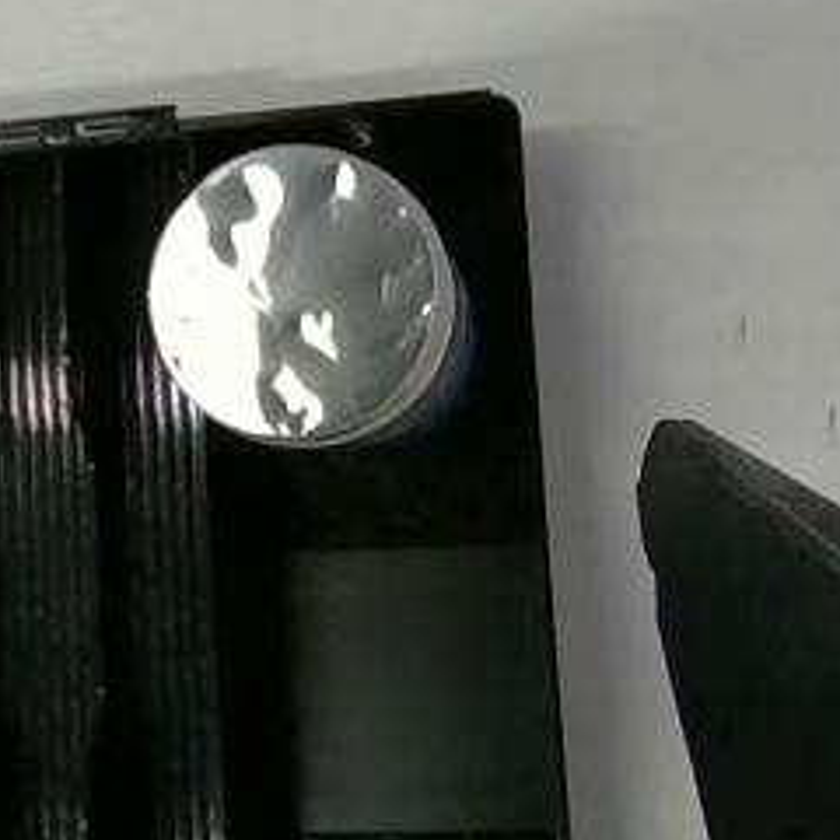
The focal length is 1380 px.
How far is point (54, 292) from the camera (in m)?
0.416
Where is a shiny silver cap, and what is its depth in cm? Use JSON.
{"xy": [306, 302], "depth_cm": 26.1}
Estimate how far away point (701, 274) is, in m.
0.398
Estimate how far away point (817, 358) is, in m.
0.390
